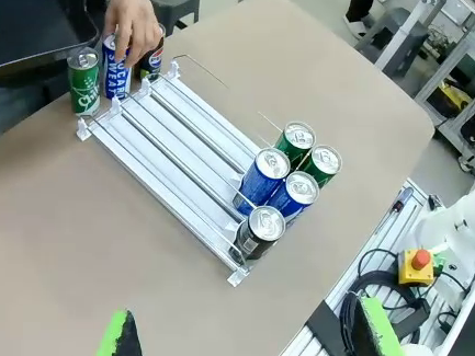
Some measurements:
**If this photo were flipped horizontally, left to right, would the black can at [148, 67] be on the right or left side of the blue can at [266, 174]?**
Right.

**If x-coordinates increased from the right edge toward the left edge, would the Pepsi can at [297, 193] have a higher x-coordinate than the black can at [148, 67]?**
No.

